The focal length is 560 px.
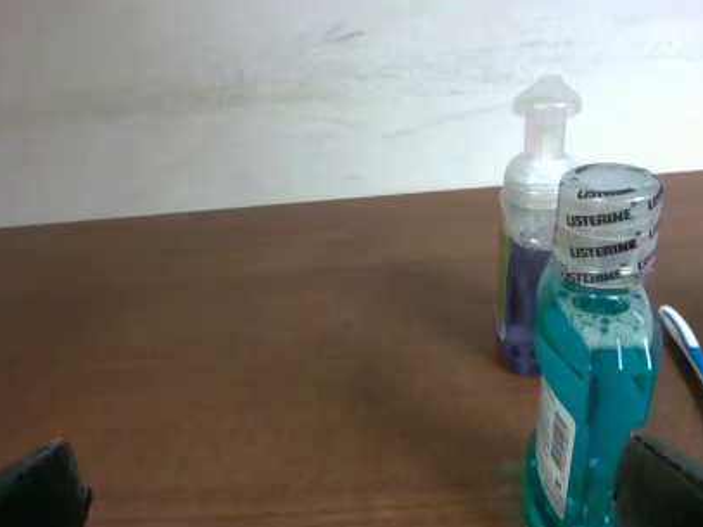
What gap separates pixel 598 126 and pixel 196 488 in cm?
51.1

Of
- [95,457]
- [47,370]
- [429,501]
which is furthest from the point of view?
[47,370]

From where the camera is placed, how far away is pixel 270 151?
612mm

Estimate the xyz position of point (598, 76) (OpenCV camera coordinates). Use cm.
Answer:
(24.5, -18.5, 55.4)

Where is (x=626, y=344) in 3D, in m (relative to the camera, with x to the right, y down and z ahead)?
(0.088, 0.026, 0.178)

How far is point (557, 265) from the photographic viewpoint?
0.201 meters

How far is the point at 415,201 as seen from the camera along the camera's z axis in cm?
60.6

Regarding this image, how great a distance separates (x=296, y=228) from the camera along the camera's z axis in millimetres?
579

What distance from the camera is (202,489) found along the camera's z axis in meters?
0.303

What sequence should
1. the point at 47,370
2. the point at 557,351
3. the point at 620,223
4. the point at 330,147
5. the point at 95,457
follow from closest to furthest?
the point at 620,223 → the point at 557,351 → the point at 95,457 → the point at 47,370 → the point at 330,147

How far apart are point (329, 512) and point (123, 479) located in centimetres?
12.3

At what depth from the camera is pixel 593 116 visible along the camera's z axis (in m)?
0.574

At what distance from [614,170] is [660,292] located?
0.274m

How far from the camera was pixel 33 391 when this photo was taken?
1.294 feet

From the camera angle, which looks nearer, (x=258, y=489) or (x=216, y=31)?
(x=258, y=489)

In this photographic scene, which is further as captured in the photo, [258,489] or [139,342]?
[139,342]

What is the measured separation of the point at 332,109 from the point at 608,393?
18.25 inches

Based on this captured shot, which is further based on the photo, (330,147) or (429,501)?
(330,147)

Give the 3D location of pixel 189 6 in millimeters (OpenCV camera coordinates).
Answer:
(-157, -249, 543)

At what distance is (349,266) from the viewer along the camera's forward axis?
0.497m

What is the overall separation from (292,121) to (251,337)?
0.269 meters

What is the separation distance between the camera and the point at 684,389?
12.80 inches

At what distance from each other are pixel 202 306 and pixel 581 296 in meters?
0.344
